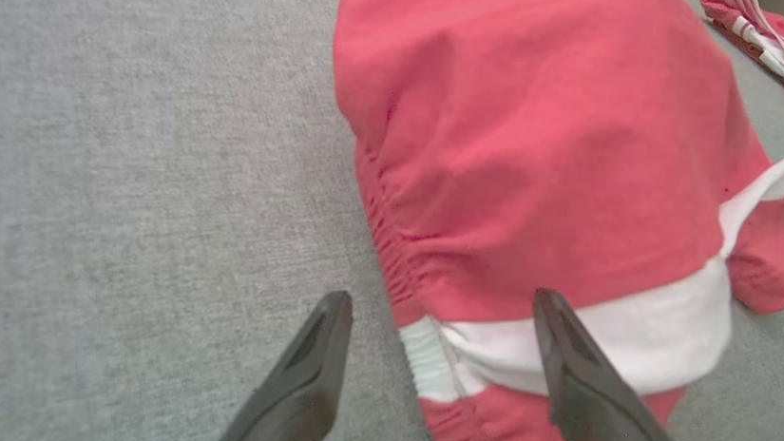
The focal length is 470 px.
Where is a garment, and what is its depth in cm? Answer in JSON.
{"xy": [533, 113], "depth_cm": 10.5}
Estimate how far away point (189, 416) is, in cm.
10.1
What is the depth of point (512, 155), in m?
0.101
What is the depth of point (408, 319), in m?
0.120
